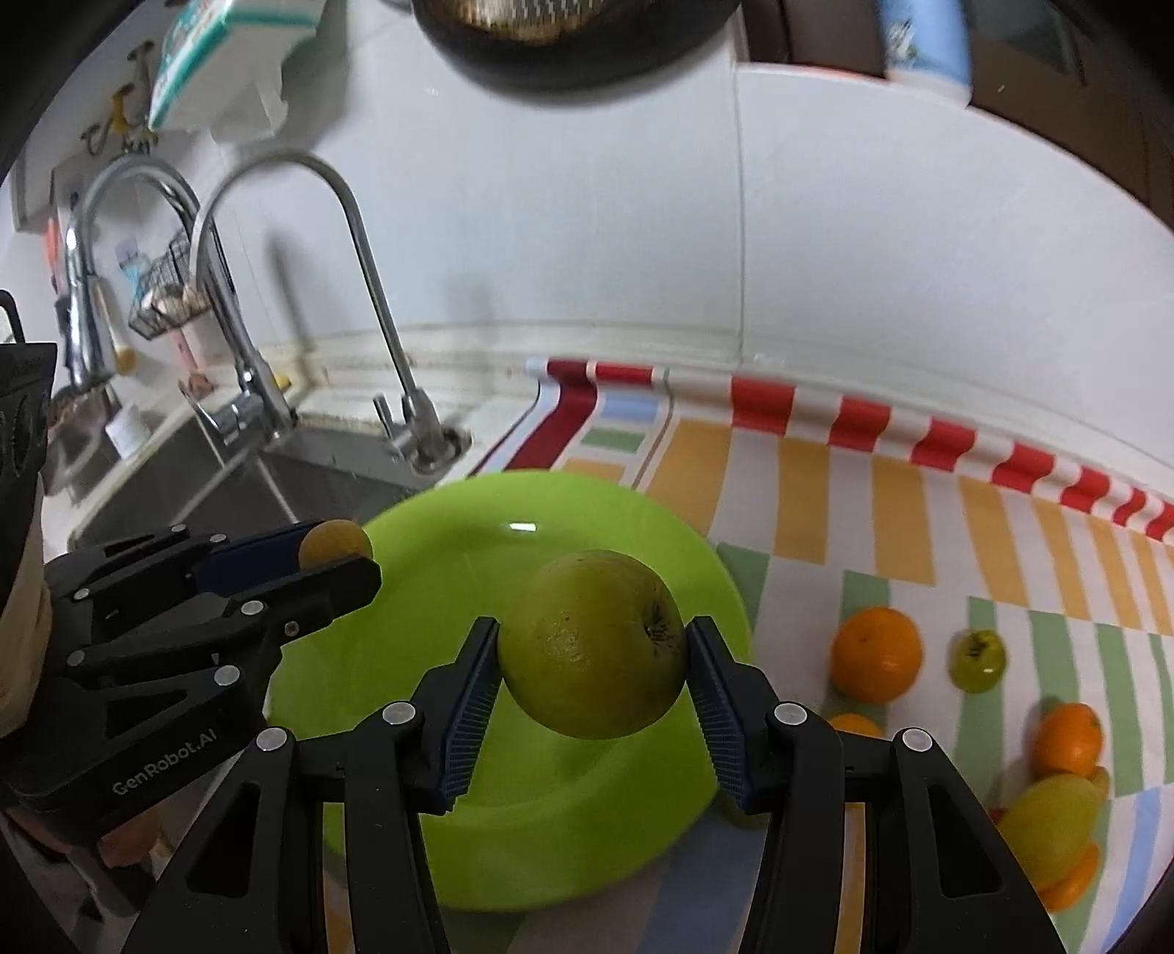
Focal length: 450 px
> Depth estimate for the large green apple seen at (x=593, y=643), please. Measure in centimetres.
9.4
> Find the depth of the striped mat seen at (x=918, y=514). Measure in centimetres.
22.3
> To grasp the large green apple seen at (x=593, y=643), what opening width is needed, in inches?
1.8
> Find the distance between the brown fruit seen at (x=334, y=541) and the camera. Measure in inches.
5.6
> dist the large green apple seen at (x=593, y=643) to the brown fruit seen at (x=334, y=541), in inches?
4.2
